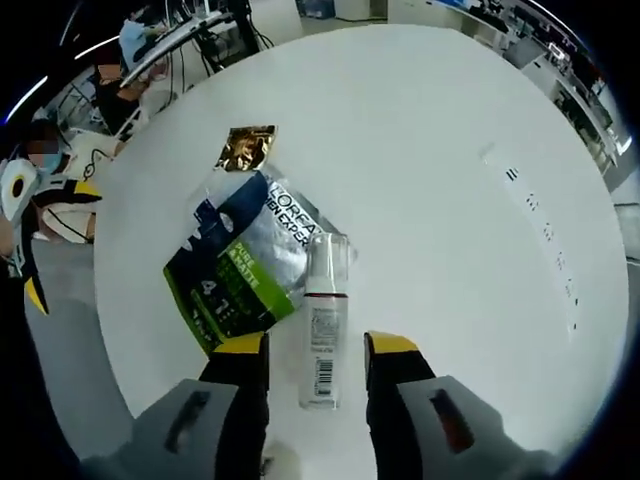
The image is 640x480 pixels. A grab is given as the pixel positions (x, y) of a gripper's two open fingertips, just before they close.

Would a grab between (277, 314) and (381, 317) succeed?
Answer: Yes

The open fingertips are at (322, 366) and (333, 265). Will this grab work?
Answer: No

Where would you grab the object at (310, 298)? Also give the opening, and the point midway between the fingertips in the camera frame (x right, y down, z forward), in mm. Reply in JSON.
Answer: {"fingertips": [[293, 317], [363, 320]], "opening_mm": 50, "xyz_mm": [8, 56, 142]}

